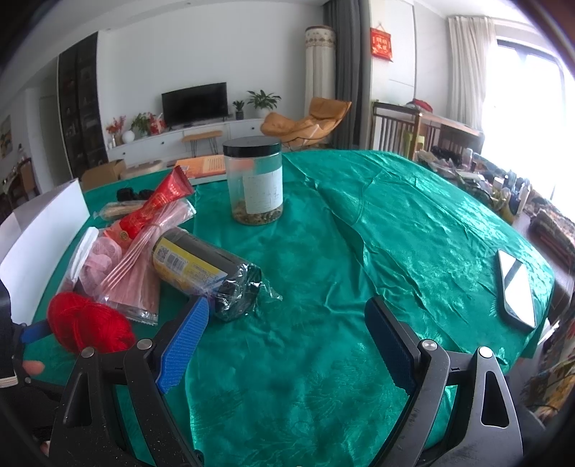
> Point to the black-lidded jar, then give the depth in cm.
<253, 180>, 29.2 cm
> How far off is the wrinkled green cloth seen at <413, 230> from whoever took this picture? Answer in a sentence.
In this image, the depth of the wrinkled green cloth seen at <413, 230> is roughly 31.8 cm.
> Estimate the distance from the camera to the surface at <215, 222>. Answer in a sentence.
From where the picture was taken, the surface at <215, 222> is about 34.0 cm away.
